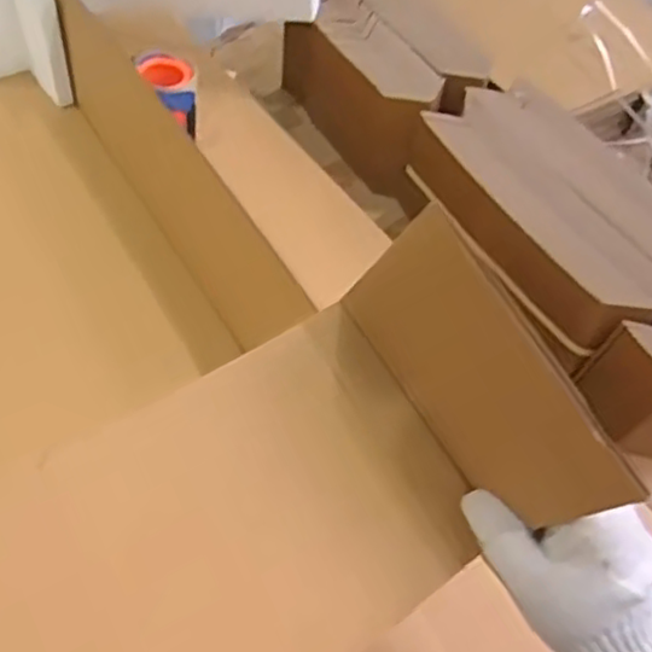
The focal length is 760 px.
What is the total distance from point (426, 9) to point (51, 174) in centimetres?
55.7

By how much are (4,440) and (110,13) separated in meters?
0.72

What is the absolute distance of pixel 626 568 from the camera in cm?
37.9

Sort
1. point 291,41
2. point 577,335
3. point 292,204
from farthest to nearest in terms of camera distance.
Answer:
point 291,41, point 292,204, point 577,335

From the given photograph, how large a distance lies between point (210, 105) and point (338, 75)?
17.8 cm

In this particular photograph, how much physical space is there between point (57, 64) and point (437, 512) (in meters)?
0.78

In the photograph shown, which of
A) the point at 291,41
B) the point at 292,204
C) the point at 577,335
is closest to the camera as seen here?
the point at 577,335

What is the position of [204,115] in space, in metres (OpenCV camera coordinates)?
(-0.165, -0.287, 1.021)

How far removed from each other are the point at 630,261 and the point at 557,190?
0.12m

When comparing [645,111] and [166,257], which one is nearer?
[166,257]

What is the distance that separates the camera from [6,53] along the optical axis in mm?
964

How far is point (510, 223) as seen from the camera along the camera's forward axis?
2.817 ft

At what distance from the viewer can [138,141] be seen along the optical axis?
921 mm

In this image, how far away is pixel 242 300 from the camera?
2.636ft

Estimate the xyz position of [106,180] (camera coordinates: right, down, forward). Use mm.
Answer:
(-264, -175, 901)

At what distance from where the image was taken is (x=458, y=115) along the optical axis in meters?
0.92

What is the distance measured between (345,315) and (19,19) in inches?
28.92

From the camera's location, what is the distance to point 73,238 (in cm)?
85.0

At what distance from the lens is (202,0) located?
3.556 ft

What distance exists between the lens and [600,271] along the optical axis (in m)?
0.80

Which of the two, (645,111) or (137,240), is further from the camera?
(645,111)

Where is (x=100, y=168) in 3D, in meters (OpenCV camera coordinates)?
(-0.275, -0.192, 0.912)

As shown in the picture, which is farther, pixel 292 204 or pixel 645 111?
pixel 645 111
